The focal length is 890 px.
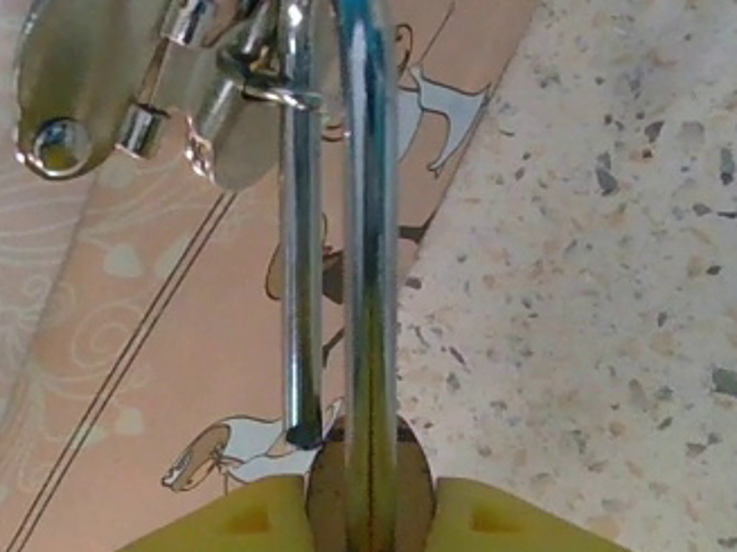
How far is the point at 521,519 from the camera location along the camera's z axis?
83mm

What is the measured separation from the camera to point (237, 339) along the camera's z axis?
11.2 centimetres

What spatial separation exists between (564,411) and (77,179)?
80 millimetres

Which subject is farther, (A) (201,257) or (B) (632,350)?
(B) (632,350)

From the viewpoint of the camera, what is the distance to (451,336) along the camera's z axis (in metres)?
0.138

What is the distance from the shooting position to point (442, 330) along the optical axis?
0.456 feet

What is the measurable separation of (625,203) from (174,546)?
0.252ft

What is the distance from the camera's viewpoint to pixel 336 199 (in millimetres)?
111

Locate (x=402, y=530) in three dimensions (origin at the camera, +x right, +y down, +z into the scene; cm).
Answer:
(0.3, 2.3, 8.1)

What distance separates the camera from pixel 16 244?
7.6 cm

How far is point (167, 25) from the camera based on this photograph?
0.072 metres

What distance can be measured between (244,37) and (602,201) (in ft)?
0.210

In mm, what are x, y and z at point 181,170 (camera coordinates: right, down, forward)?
(-19, -11, 87)

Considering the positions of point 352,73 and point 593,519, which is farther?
point 593,519

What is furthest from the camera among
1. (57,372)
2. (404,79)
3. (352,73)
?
(404,79)

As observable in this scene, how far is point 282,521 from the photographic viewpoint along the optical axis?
83mm

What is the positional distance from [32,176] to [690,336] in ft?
0.282
